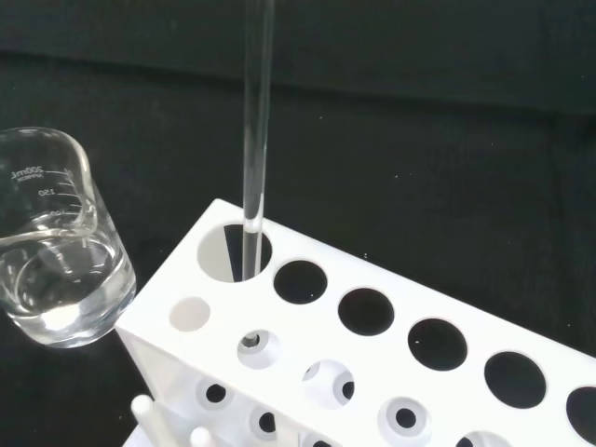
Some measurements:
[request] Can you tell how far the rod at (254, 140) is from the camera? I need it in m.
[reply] 0.199 m
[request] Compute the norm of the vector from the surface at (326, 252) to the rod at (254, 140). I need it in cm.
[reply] 6.0 cm
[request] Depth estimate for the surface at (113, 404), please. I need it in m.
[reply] 0.285 m
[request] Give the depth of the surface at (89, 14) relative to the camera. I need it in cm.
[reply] 48.3 cm
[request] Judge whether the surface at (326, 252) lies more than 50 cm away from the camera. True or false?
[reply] False
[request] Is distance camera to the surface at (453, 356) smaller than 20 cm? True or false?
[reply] False
